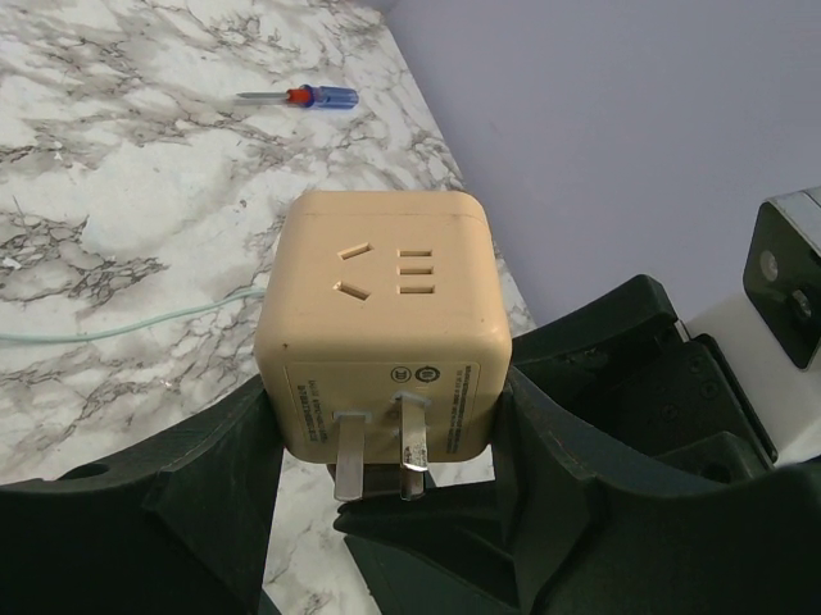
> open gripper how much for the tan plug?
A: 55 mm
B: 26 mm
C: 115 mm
A
